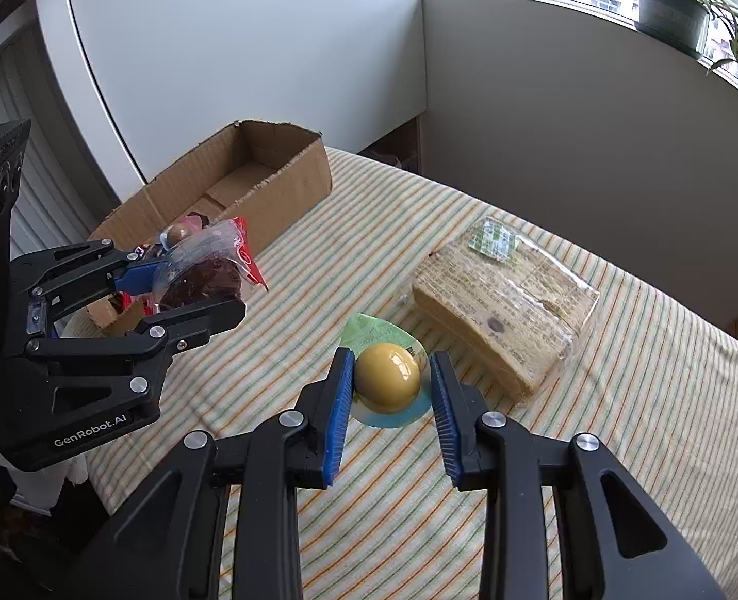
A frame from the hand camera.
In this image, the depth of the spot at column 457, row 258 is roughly 199 millimetres.
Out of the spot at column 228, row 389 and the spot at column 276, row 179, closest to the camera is the spot at column 228, row 389.
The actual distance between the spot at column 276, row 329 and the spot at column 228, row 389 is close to 57 millimetres.
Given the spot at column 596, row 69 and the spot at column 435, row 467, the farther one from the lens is the spot at column 596, row 69.
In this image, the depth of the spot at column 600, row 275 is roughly 208 millimetres.
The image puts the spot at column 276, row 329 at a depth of 226 millimetres.
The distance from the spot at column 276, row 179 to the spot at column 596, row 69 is 565 millimetres.
